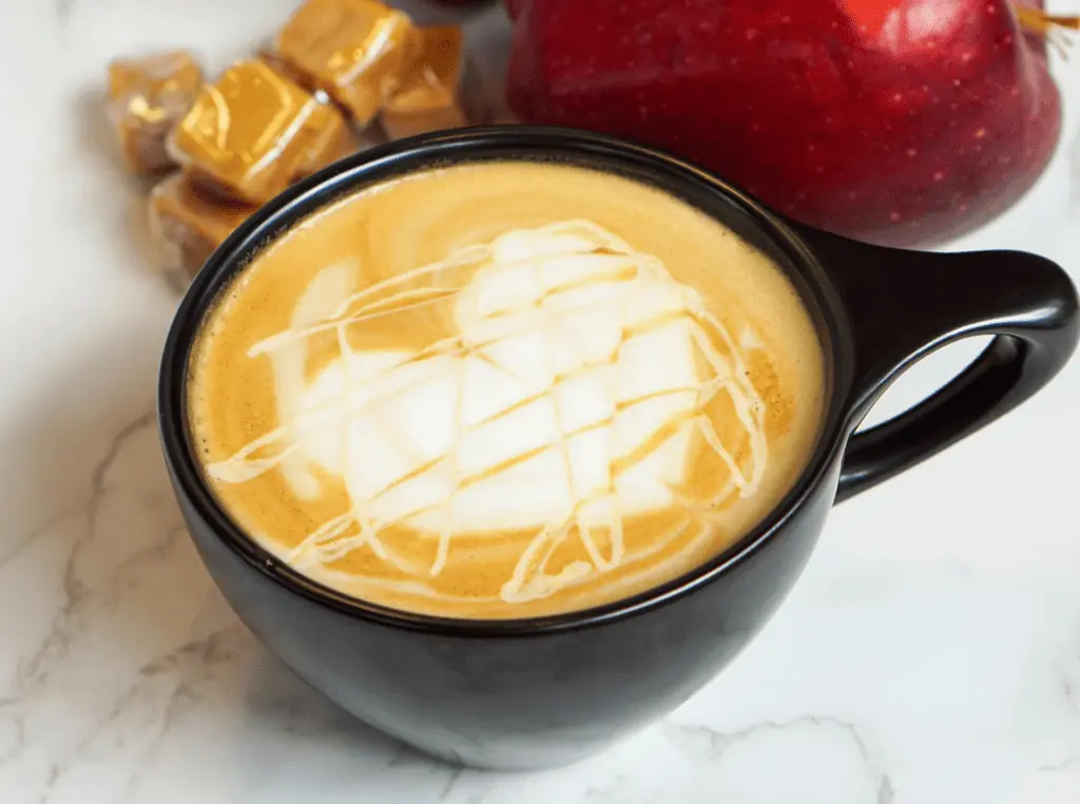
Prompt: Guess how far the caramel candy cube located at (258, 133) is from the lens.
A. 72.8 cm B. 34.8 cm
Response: B

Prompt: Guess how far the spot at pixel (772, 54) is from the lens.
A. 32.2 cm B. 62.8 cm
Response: A

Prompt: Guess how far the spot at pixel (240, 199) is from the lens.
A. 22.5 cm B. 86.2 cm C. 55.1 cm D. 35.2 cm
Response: D

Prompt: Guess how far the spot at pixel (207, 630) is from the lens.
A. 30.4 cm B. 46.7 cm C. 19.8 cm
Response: A

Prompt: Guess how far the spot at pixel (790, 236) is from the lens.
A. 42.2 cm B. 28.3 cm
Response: B

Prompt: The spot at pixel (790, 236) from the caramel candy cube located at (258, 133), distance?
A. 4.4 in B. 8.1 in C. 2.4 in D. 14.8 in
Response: A

